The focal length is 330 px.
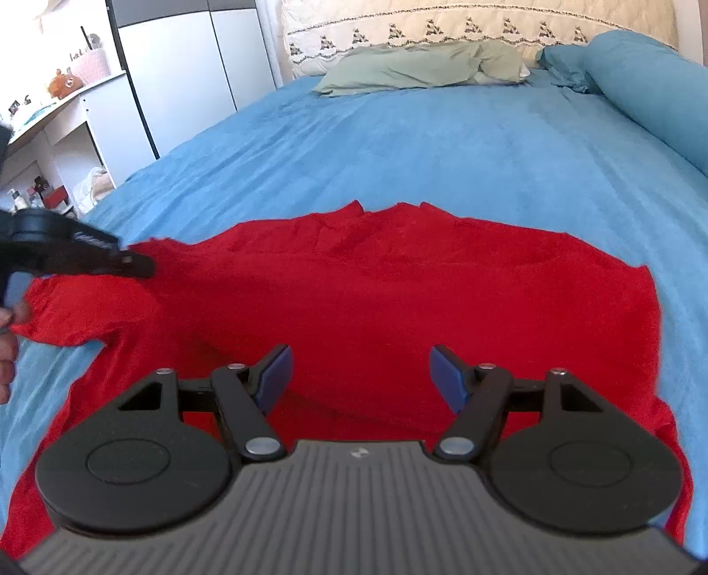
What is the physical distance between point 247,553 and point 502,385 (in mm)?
78

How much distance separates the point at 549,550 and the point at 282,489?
0.152 ft

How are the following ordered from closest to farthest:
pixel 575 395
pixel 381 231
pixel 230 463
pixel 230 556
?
pixel 230 556 → pixel 230 463 → pixel 575 395 → pixel 381 231

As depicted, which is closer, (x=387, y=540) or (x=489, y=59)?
(x=387, y=540)

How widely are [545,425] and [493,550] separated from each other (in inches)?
1.42

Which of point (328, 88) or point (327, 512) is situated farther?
point (328, 88)

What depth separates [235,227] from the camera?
355 mm

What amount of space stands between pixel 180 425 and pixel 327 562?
0.046 meters

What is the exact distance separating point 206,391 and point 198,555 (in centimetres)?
6.0

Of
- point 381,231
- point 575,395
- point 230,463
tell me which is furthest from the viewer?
point 381,231

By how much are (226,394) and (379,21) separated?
1.403 m

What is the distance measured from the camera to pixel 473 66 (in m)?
0.766

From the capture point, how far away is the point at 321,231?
1.049 feet

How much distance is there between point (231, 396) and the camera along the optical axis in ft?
0.265

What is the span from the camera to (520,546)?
35 millimetres

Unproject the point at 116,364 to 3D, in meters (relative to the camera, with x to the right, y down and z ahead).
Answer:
(-0.218, 0.056, 0.230)

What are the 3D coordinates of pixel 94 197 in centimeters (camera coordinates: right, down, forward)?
(-79.6, -31.3, 70.3)

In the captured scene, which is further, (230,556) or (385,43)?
(385,43)

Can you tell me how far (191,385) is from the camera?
89 mm

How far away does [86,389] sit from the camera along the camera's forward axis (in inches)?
8.63

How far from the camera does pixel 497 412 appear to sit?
0.074 m

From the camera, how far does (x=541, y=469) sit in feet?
0.165

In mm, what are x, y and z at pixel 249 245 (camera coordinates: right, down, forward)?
(-117, -59, 327)
